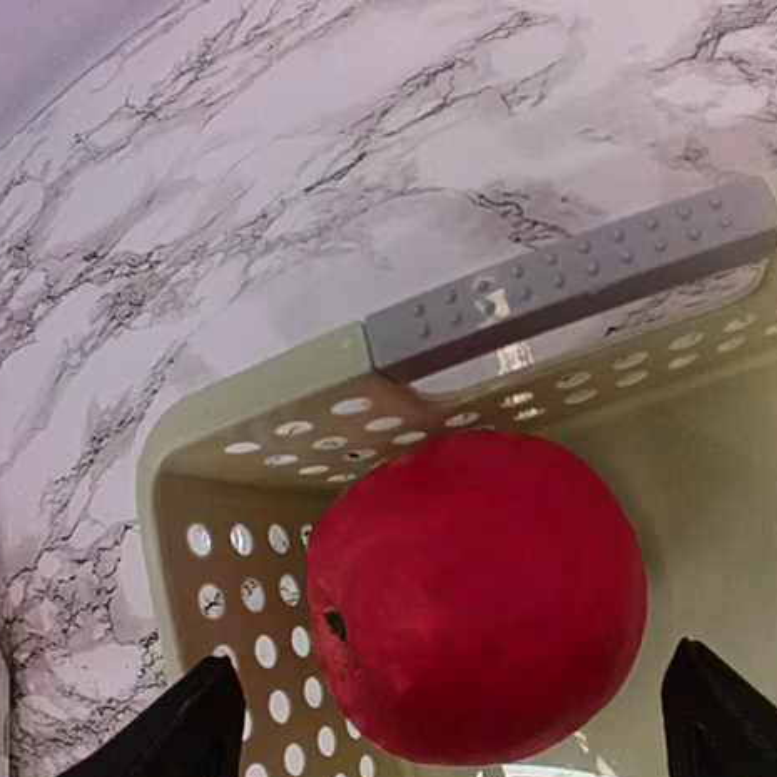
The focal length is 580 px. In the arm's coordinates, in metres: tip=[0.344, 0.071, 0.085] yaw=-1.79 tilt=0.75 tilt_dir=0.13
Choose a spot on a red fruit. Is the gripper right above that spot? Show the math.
Red fruit: pixel (478, 584)
Spot straight below the gripper: (463, 677)
Offset right in the image: about 0.002 m
Offset up in the image: about 0.018 m
Image right, in the arm's axes = (cos(yaw), sin(yaw)) = (cos(-1.79), sin(-1.79)) = (-0.217, -0.976)
Image up, in the arm's axes = (-sin(yaw), cos(yaw)) = (0.976, -0.217)
Move = offset right * image right + offset up * image up = 0.002 * (-0.217, -0.976) + 0.018 * (0.976, -0.217) = (0.017, -0.006) m
Goal = tip + move = (0.344, 0.071) + (0.017, -0.006) = (0.361, 0.065) m
Length of the move = sqrt(0.017^2 + (-0.006)^2) = 0.018 m
Lined up (within 0.02 m)? 0.018 < 0.02, so yes
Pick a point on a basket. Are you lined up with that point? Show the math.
Basket: pixel (757, 350)
Spot straight below the gripper: (463, 677)
Offset right in the image: about 0.072 m
Offset up in the image: about 0.076 m
Image right, in the arm's axes = (cos(yaw), sin(yaw)) = (cos(-1.79), sin(-1.79)) = (-0.217, -0.976)
Image up, in the arm's axes = (-sin(yaw), cos(yaw)) = (0.976, -0.217)
Move = offset right * image right + offset up * image up = 0.072 * (-0.217, -0.976) + 0.076 * (0.976, -0.217) = (0.059, -0.087) m
Goal = tip + move = (0.344, 0.071) + (0.059, -0.087) = (0.403, -0.016) m
Length of the move = sqrt(0.059^2 + (-0.087)^2) = 0.105 m
Lined up (within 0.02 m)? 0.105 >= 0.02, so no
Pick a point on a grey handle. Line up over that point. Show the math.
Grey handle: pixel (685, 241)
Spot straight below the gripper: (463, 677)
Offset right in the image: about 0.044 m
Offset up in the image: about 0.074 m
Image right, in the arm's axes = (cos(yaw), sin(yaw)) = (cos(-1.79), sin(-1.79)) = (-0.217, -0.976)
Image up, in the arm's axes = (-sin(yaw), cos(yaw)) = (0.976, -0.217)
Move = offset right * image right + offset up * image up = 0.044 * (-0.217, -0.976) + 0.074 * (0.976, -0.217) = (0.063, -0.059) m
Goal = tip + move = (0.344, 0.071) + (0.063, -0.059) = (0.407, 0.012) m
Length of the move = sqrt(0.063^2 + (-0.059)^2) = 0.086 m
Lined up before the move (within 0.02 m)? 0.086 >= 0.02, so no
